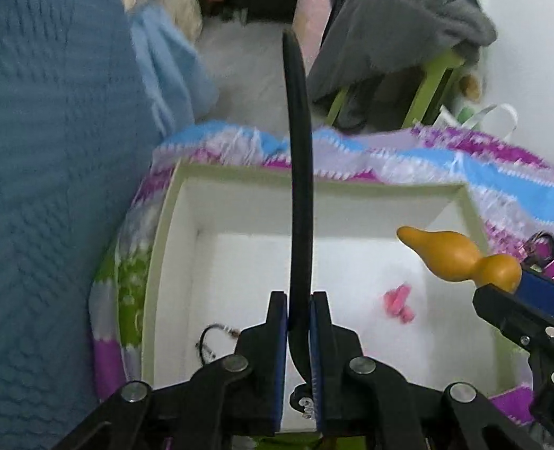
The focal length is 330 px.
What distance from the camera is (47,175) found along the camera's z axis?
0.481 ft

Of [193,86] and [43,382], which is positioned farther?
[193,86]

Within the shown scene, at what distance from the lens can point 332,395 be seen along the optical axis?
0.070m

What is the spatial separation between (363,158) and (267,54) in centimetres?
104.3

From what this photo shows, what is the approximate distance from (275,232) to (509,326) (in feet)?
0.767

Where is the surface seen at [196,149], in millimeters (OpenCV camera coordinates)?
(-72, -67, 282)

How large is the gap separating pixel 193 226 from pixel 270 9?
1.394m

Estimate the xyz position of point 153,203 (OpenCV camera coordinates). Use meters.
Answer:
(-0.088, -0.015, 0.219)

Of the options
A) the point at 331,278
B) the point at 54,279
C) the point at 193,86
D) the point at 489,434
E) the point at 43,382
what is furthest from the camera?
the point at 193,86

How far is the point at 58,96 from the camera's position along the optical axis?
14.6 centimetres

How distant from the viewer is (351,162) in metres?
0.371

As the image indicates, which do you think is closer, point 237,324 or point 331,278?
point 237,324

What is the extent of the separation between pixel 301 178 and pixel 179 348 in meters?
0.195

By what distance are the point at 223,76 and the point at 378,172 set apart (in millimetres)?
930

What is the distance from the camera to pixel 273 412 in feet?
0.215

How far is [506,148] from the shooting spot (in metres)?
0.436

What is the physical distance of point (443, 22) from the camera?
0.518 meters

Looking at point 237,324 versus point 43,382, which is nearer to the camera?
point 43,382

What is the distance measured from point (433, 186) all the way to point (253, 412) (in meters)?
0.231

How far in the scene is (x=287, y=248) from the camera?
0.319m

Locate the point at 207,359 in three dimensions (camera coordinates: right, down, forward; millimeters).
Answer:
(-60, 113, 255)

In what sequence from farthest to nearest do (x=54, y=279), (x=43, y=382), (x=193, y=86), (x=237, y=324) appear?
(x=193, y=86) → (x=237, y=324) → (x=54, y=279) → (x=43, y=382)

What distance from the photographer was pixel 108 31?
18.6 centimetres
